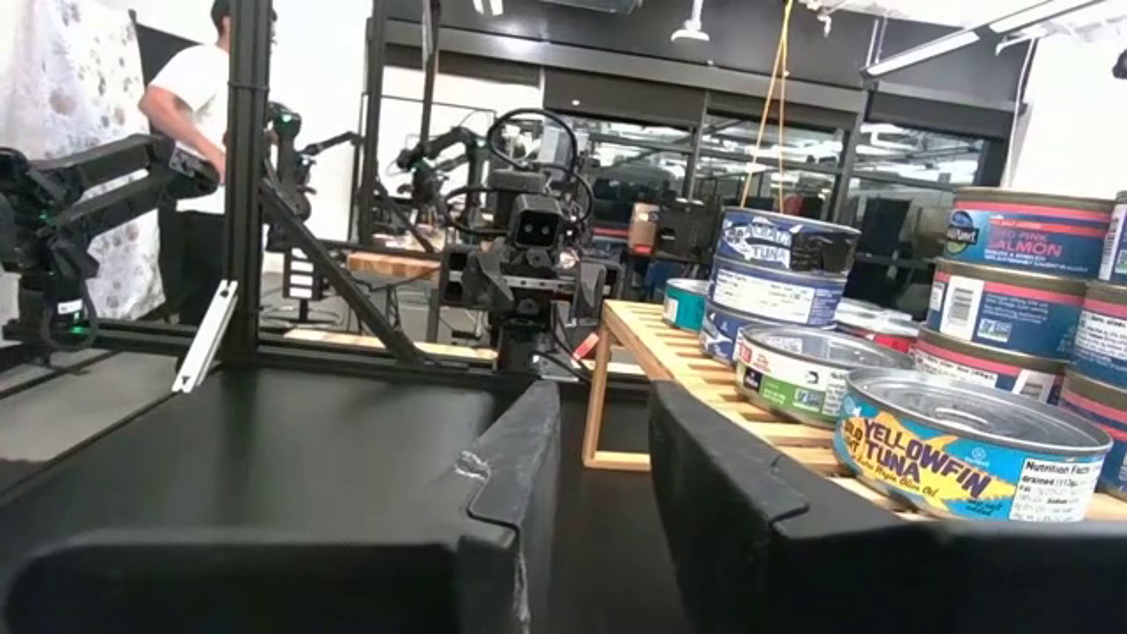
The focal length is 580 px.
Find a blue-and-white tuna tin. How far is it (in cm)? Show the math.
Position in the image: (772, 240)
Opposite edges: (721, 231), (855, 254)
Size in the image = √((855 - 721)² + (254 - 231)²) = 136 px
Actual size ≈ 8.4 cm
Distance from the camera = focal length · actual size / size in the image = 580 · 8.4 / 136 = 35.8 cm
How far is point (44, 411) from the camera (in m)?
0.520
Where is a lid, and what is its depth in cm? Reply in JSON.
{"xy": [972, 411], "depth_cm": 21.6}
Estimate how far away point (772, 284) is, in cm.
35.4
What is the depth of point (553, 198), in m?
0.588
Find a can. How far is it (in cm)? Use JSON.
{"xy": [957, 446], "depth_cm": 19.3}
